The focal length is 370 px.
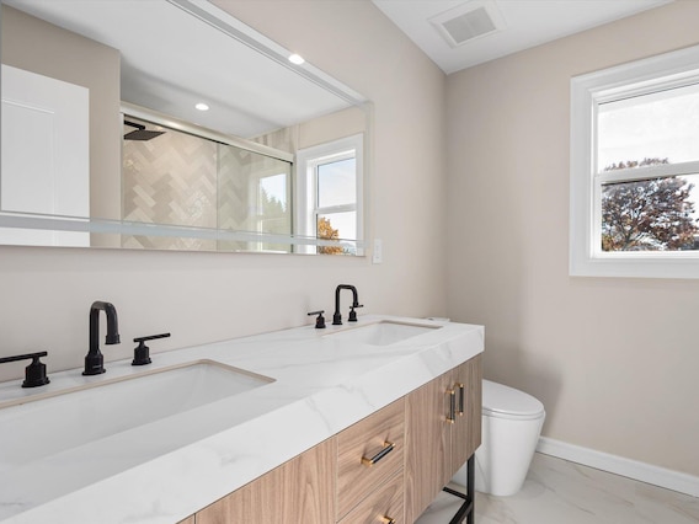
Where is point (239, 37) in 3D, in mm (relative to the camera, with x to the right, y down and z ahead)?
(-370, -756, 1270)

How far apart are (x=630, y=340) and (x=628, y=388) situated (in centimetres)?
26

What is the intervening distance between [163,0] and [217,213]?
1.98 ft

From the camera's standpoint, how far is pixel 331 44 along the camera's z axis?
1675 millimetres

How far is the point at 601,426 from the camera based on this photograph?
2.07 meters

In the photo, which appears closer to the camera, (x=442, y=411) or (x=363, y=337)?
(x=442, y=411)

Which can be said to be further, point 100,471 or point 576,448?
point 576,448

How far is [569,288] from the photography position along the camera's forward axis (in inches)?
86.1

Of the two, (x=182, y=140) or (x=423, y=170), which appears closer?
(x=182, y=140)

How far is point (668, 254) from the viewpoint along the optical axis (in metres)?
1.95

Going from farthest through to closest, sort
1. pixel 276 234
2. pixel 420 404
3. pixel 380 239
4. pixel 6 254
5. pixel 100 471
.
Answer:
pixel 380 239
pixel 276 234
pixel 420 404
pixel 6 254
pixel 100 471

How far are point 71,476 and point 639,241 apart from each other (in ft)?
8.35

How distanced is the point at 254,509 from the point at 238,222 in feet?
2.87

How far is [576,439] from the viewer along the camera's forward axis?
214 cm

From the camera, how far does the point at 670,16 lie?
1.89 metres

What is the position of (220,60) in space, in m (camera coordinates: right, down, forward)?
(-0.42, -0.66, 1.23)

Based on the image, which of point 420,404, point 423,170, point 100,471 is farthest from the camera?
point 423,170

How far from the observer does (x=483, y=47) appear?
91.3 inches

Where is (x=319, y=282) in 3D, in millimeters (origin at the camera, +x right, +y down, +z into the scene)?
(-128, 87, 1611)

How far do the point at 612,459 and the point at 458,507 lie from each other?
984 millimetres

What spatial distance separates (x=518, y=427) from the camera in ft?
5.65

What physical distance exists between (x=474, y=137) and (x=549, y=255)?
0.94m

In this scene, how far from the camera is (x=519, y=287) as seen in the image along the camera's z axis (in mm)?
2346
